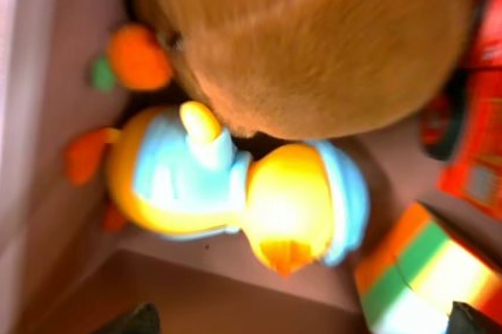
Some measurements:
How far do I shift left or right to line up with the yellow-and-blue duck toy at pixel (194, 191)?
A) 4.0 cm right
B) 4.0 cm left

B

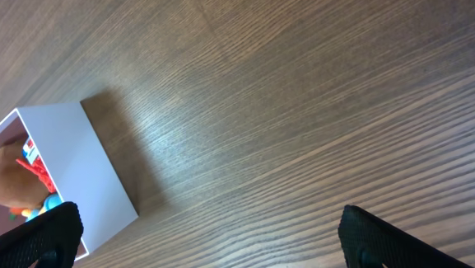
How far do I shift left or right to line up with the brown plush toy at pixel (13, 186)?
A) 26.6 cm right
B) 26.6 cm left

B

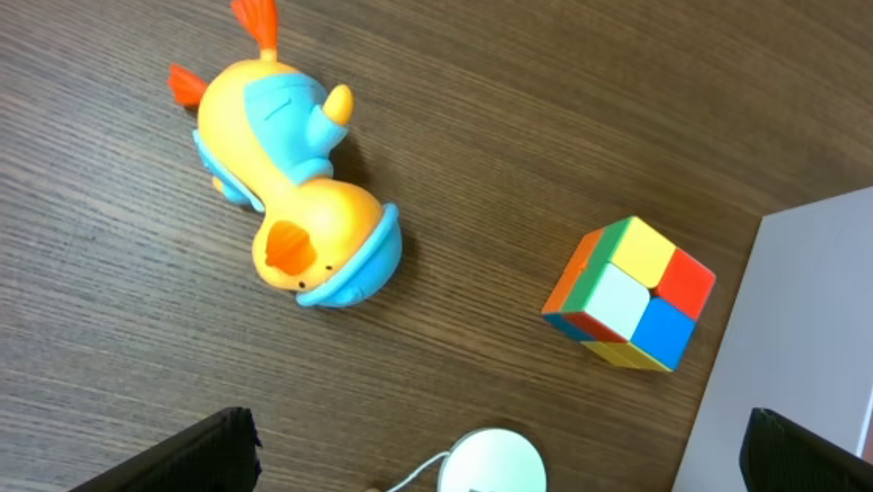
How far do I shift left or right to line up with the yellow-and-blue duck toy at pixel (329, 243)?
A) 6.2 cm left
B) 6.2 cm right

A

